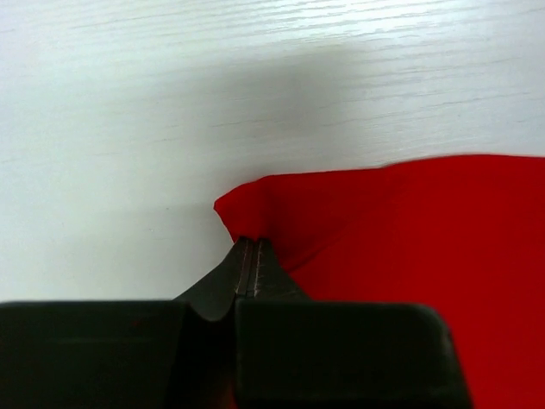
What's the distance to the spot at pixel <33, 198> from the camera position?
15.7 centimetres

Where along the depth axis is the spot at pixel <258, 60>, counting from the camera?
12.0 centimetres

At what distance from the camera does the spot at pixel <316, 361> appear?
3.1 centimetres

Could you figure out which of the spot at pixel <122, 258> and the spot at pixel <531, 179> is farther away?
the spot at pixel <122, 258>

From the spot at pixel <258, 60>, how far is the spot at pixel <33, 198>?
12.4 centimetres

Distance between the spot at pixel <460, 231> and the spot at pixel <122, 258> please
15.6 centimetres

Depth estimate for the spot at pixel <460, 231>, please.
14.2 centimetres

